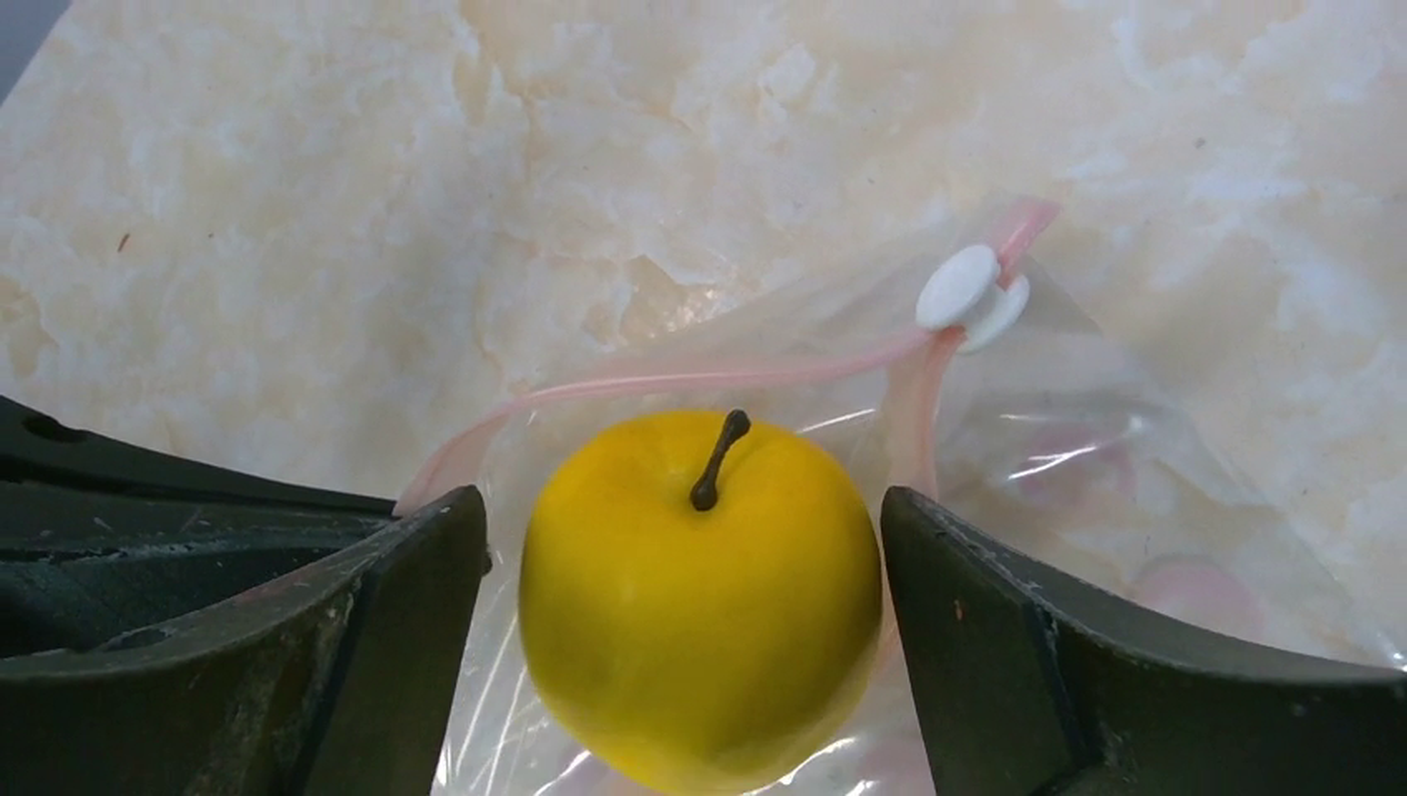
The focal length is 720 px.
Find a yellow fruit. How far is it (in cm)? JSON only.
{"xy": [701, 609], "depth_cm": 11.8}
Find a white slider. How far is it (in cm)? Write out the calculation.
Location: (964, 302)
Edge pixels: (935, 270), (1005, 329)
Size in the image = √((1005 − 935)² + (329 − 270)²) = 92 px
Actual size ≈ 2.3 cm
Depth = focal length × actual size ÷ size in the image = 720 × 2.3 ÷ 92 = 18.0 cm
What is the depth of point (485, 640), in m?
0.229
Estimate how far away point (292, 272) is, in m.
0.267
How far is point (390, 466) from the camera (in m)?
0.244
